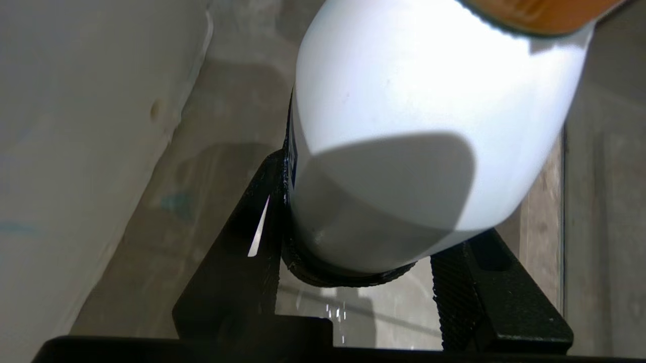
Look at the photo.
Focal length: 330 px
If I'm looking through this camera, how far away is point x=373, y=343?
Approx. 7.8 inches
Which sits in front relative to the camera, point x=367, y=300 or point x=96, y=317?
Point x=96, y=317
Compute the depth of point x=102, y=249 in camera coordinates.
Approx. 6.9 inches
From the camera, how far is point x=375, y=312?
Approx. 7.9 inches
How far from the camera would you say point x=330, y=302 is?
Approx. 7.9 inches
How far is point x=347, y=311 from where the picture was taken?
Approx. 7.8 inches
